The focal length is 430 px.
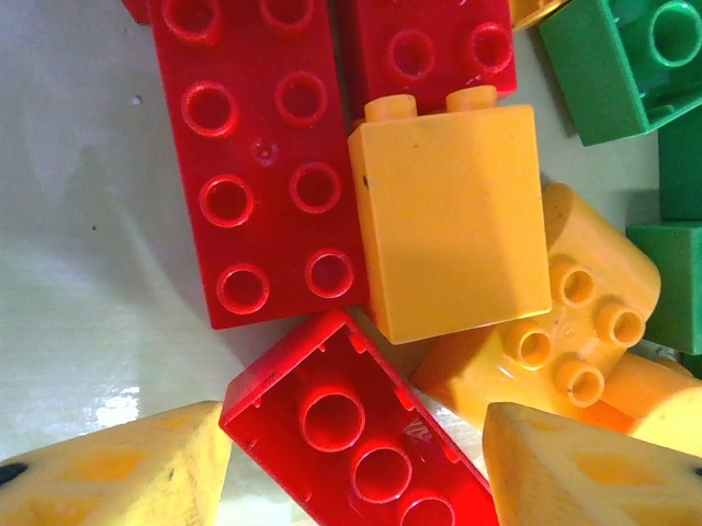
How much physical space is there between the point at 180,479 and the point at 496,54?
95 millimetres

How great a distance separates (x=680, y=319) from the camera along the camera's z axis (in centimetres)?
10.8

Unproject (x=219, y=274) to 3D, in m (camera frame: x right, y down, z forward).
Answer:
(-0.024, 0.002, 0.079)

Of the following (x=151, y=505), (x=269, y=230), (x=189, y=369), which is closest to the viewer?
(x=151, y=505)

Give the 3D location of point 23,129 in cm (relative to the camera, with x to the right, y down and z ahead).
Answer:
(-6.8, -2.8, 8.9)

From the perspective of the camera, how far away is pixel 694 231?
4.00 inches

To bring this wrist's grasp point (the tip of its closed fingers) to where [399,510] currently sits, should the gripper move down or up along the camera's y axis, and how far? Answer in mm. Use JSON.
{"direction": "down", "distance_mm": 27}

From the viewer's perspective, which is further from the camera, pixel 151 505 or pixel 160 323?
pixel 160 323

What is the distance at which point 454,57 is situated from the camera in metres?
0.08

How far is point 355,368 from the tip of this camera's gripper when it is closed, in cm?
0.6

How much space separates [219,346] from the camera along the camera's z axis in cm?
10.1

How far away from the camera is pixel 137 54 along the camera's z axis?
91mm

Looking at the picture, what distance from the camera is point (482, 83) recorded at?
84 millimetres

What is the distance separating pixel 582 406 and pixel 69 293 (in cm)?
11.7

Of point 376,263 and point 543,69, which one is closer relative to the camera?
point 376,263

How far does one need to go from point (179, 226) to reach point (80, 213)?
0.02 metres

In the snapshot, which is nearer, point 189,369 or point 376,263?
point 376,263

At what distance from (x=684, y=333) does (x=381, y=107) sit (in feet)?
0.32

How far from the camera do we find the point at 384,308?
0.07 m

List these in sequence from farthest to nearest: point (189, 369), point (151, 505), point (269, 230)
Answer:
point (189, 369)
point (269, 230)
point (151, 505)

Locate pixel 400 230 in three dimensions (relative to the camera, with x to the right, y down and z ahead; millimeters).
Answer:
(8, -5, 73)

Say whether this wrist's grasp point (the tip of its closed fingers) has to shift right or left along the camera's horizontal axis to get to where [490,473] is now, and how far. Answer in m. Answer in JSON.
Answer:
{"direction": "right", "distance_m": 0.029}

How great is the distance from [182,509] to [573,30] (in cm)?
12.3

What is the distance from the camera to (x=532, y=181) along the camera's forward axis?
3.01 inches

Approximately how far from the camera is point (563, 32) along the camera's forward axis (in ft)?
0.32

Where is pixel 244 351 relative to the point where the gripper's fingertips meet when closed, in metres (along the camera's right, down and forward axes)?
(-0.027, -0.009, 0.007)

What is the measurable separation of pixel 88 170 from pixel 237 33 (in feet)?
0.15
